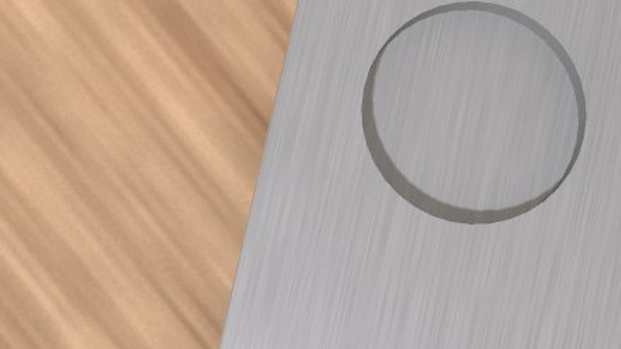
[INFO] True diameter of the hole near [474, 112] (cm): 5.2
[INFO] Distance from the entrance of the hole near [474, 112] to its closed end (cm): 0.7
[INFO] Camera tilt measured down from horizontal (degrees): 82
